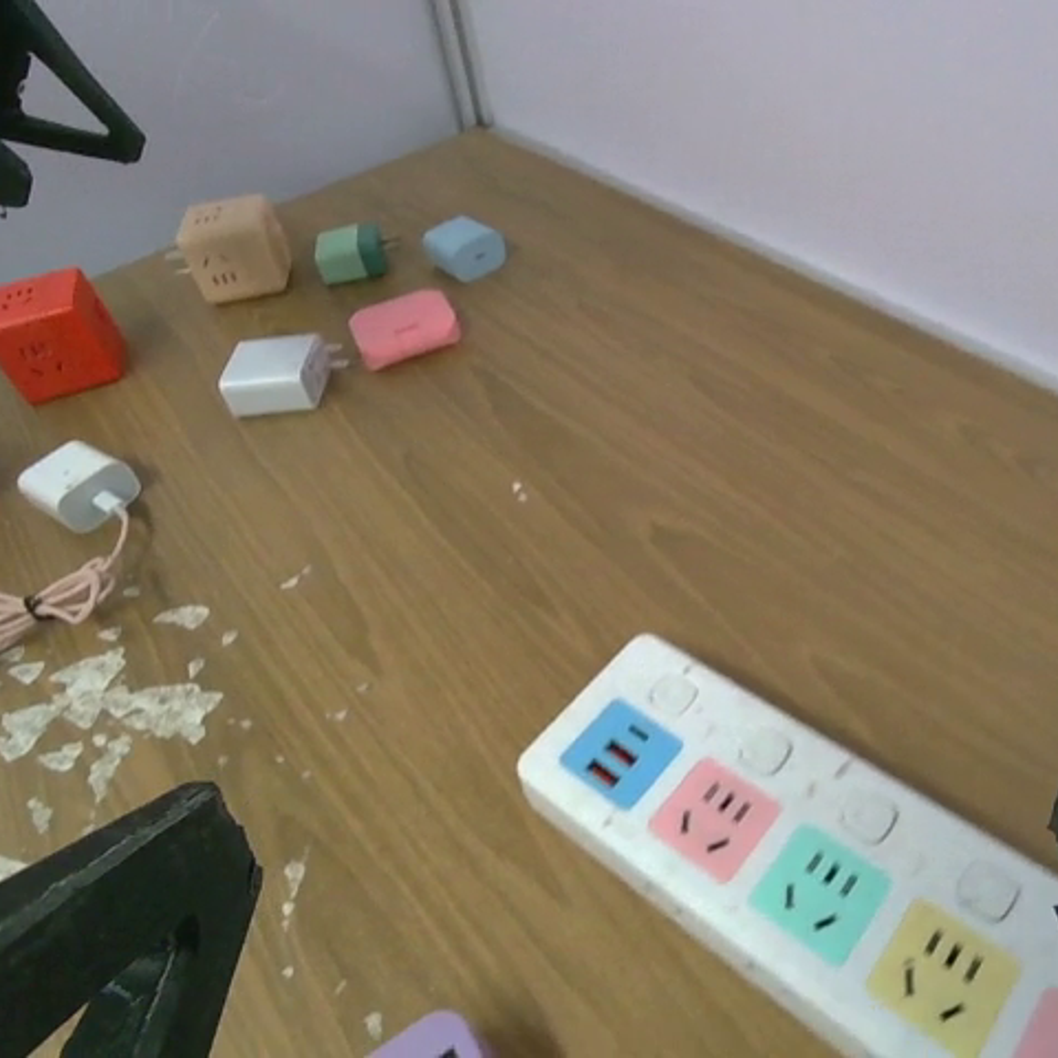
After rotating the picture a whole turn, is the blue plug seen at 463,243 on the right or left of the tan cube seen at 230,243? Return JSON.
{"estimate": "right"}
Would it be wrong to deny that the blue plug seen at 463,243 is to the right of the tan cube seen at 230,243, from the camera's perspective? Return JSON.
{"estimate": "yes"}
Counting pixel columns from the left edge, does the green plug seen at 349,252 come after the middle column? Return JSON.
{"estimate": "no"}
